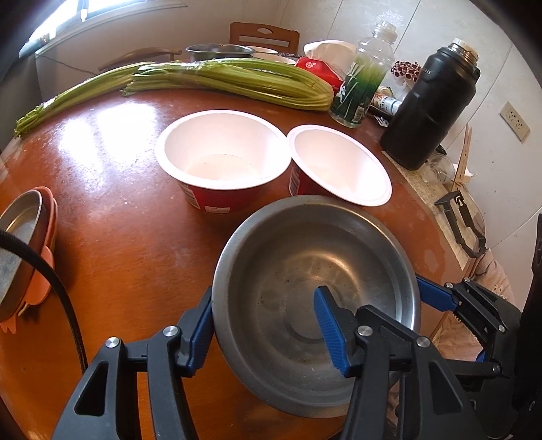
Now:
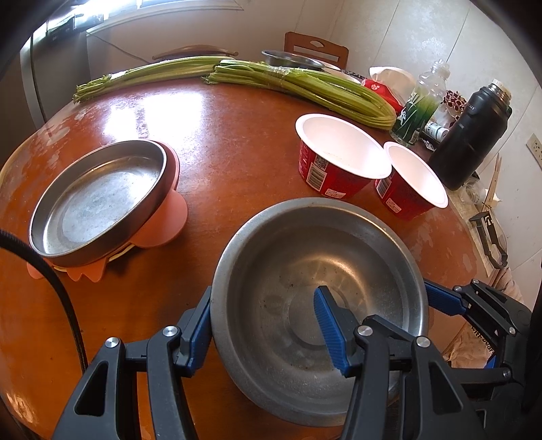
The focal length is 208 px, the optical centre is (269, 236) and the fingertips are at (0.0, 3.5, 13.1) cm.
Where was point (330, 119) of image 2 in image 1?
[229, 112]
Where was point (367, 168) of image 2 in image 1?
[266, 165]
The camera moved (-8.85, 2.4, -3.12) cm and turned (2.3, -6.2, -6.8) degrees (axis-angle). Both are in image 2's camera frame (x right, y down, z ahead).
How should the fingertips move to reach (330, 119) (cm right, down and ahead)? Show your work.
Same point in image 1: (229, 112)
Lens distortion: too large to triangulate
Depth ≈ 20.8 cm
Right of the camera ≈ 7.2 cm
Down from the camera ≈ -13.8 cm
Offset = (right, down, depth) - fingertips = (7.2, -13.8, 20.8) - (0.0, 3.5, 13.1) = (7.2, -17.3, 7.7) cm
Between the fingers? no
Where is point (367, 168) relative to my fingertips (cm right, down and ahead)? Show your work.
Same point in image 1: (266, 165)
Lens distortion: too large to triangulate
Depth ≈ 21.2 cm
Right of the camera ≈ 11.4 cm
Down from the camera ≈ -7.9 cm
Offset = (right, down, depth) - fingertips = (11.4, -7.9, 21.2) - (0.0, 3.5, 13.1) = (11.4, -11.4, 8.1) cm
Between the fingers? no
